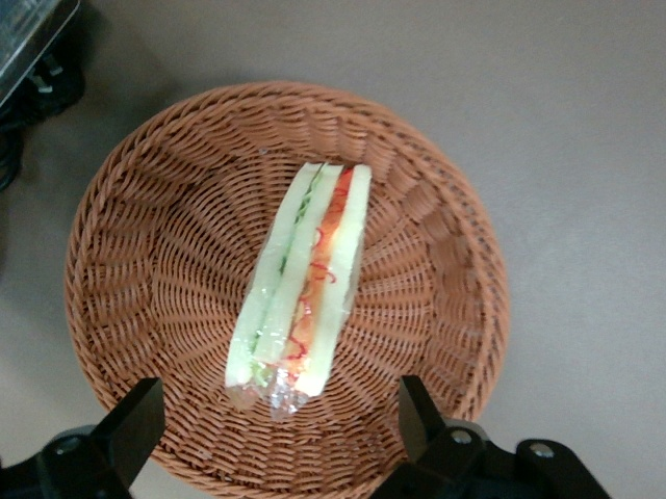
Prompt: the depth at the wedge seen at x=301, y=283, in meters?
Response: 0.208 m

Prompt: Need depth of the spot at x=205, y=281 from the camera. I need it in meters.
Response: 0.302 m

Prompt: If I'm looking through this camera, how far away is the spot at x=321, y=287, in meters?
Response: 0.208 m

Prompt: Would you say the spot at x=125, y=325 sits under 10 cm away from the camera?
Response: nope

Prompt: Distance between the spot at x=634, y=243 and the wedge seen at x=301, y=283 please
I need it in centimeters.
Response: 23.8 cm

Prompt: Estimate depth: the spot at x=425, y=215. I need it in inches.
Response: 10.5 in

